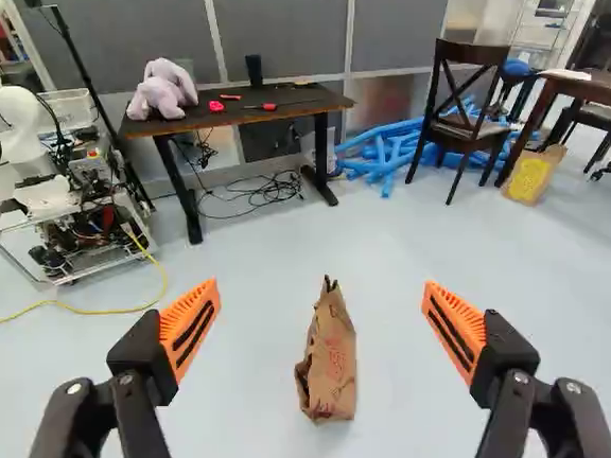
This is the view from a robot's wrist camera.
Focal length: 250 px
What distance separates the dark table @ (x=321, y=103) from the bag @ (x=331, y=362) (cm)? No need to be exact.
119
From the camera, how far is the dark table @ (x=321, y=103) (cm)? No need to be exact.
131
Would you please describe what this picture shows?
A gripper with two orange-tipped fingers faces a crumpled brown paper bag on a pale floor, with desks, a wooden chair, blue tubes and robotic equipment in the background.
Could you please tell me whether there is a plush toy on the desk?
Yes, there is a pale purple plush toy on the desk.
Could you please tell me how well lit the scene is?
Brightly and evenly lit
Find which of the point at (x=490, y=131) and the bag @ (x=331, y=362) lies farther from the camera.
point at (x=490, y=131)
